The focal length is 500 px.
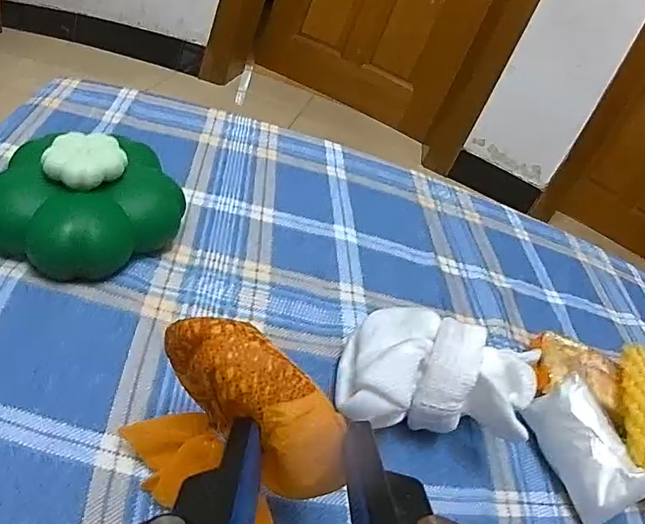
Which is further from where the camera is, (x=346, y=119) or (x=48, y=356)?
(x=346, y=119)

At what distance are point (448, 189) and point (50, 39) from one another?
1994 mm

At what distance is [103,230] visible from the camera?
0.188 m

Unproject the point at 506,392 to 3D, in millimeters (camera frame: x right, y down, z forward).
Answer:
(73, 50, 183)

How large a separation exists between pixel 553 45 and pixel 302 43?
980mm

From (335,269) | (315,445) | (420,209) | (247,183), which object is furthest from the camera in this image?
(420,209)

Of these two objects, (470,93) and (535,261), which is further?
(470,93)

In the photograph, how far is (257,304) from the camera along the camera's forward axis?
218 mm

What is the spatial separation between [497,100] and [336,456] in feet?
5.607

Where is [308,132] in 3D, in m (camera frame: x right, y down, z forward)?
(-0.047, -0.450, 1.687)

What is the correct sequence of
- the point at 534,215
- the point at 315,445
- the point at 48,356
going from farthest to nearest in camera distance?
the point at 534,215
the point at 48,356
the point at 315,445

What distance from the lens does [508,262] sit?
32.5 cm

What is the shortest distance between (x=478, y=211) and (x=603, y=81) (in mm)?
1506

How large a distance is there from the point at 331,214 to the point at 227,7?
1.603 meters

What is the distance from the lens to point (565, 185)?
5.665ft

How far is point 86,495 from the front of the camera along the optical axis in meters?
0.130

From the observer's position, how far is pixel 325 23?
6.028 feet

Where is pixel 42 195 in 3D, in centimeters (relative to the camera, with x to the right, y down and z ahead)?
(-11.7, -3.0, 18.5)

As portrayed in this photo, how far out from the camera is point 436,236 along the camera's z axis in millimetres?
318

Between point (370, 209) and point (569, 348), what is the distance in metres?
0.147

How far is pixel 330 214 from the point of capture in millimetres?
292

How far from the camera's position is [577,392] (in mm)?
198
